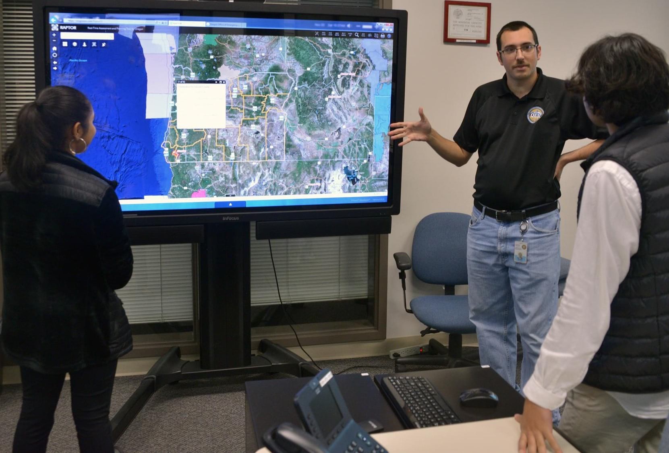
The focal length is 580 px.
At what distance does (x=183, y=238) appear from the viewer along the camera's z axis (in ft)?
8.87

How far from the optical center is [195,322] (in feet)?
11.3

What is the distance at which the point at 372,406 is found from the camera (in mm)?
1396

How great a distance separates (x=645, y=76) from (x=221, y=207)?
6.46 ft

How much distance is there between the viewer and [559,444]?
1188 millimetres

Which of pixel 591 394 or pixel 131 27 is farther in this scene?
pixel 131 27

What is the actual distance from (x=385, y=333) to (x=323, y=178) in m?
1.25

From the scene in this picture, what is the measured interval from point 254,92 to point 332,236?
0.92 meters

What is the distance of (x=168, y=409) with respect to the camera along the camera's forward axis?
290 centimetres

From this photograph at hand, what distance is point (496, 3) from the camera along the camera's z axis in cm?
351

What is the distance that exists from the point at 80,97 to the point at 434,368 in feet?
8.22

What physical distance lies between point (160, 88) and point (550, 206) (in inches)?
69.9

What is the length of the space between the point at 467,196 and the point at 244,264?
1539mm

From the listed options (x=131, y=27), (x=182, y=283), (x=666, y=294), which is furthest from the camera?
(x=182, y=283)

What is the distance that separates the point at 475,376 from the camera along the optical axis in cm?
157

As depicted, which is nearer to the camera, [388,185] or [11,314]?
[11,314]

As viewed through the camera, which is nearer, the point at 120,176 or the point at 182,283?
the point at 120,176

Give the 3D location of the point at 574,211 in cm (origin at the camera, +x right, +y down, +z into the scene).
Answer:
(161, -10, 386)

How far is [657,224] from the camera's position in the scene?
45.8 inches

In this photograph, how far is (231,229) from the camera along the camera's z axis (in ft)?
9.45

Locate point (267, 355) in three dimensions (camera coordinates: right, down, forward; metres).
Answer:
(-0.37, 0.72, 3.21)

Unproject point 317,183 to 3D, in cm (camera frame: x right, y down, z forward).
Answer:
(-8, -21, 284)

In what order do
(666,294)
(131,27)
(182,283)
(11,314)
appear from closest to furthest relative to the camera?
(666,294) < (11,314) < (131,27) < (182,283)
